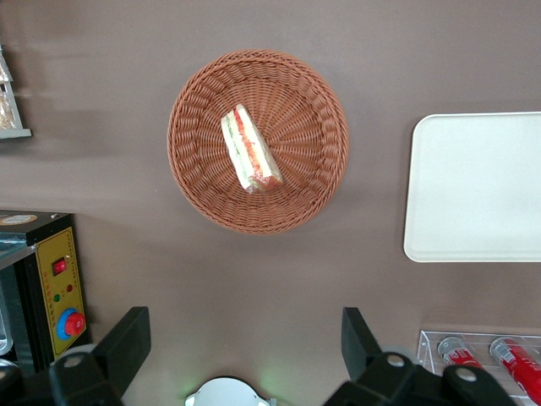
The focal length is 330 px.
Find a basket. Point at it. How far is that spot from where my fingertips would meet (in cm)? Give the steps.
Where the fingertips would meet: pixel (248, 312), depth ≈ 16.3 cm
Basket: pixel (296, 110), depth ≈ 54.8 cm
Ahead = object depth − fingertip depth = 54.8 − 16.3 = 38.5 cm
Right of the fingertips ≈ 5.1 cm
Down from the fingertips ≈ -21.5 cm
Distance = √(ahead² + right² + down²) = √(38.5² + 5.1² + (-21.5)²) = 44.4 cm
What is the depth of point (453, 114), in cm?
54.1
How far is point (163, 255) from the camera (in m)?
0.647
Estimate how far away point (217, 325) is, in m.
0.681
